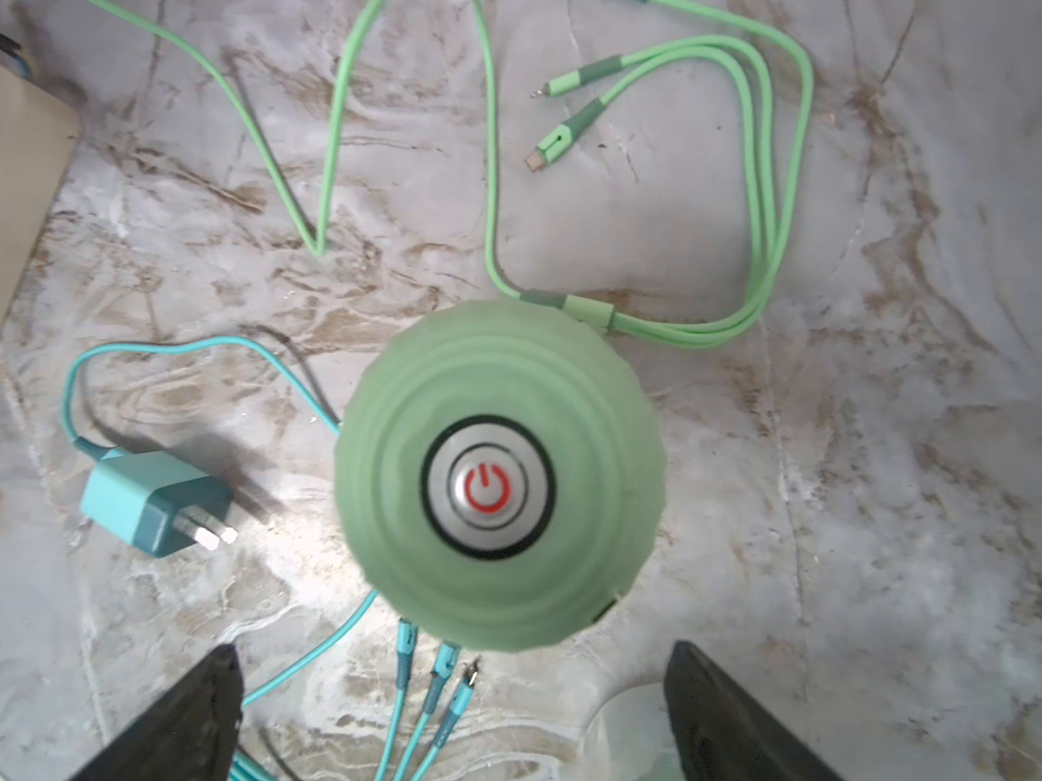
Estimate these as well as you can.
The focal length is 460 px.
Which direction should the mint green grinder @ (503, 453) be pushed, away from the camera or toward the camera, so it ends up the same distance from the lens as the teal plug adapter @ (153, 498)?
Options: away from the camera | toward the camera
away from the camera
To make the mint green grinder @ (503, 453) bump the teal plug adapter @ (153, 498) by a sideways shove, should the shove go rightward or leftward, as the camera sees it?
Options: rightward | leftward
leftward
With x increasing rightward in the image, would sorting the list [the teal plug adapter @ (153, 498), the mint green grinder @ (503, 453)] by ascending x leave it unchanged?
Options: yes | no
yes
